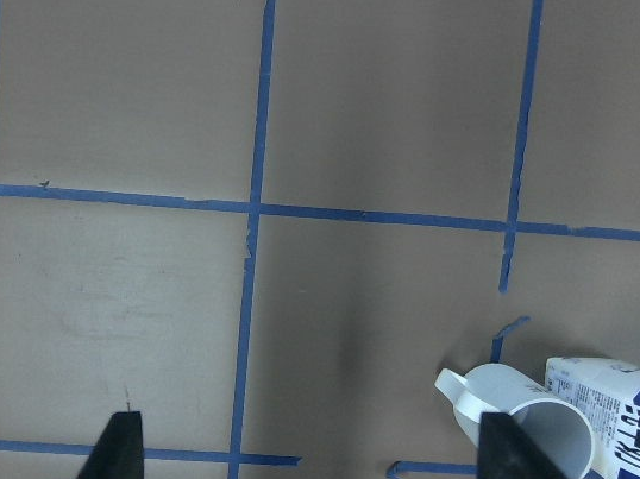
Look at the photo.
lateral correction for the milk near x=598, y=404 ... Right
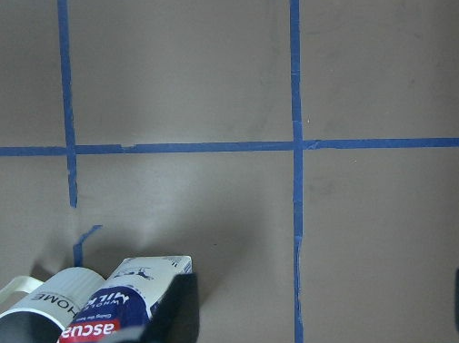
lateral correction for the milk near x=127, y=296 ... Left
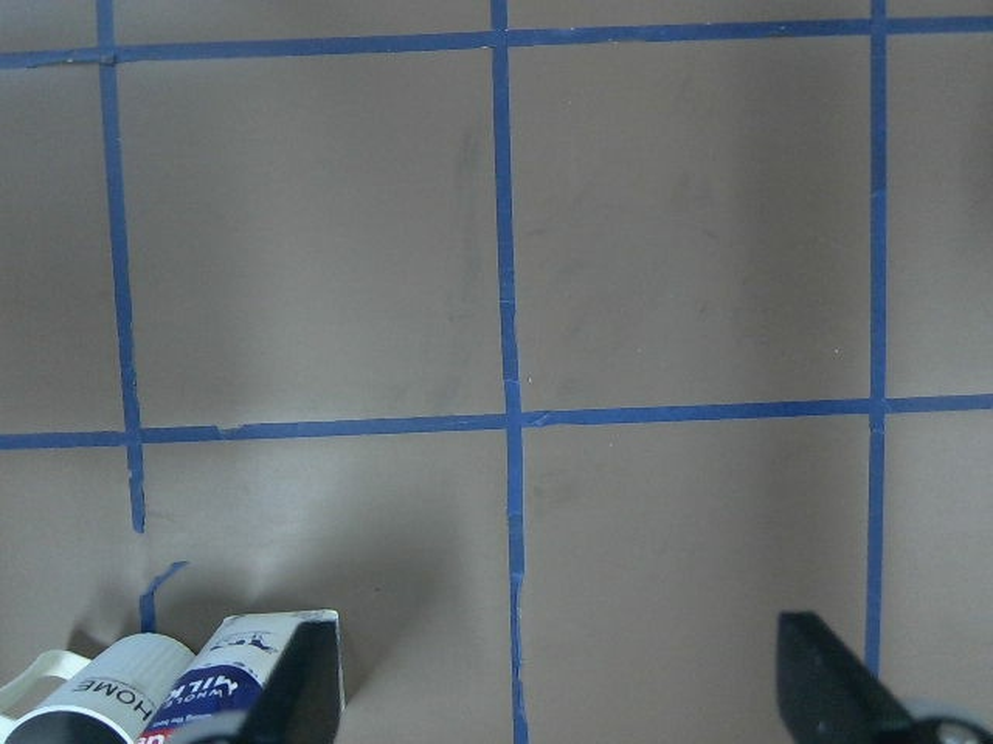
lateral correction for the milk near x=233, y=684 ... Left
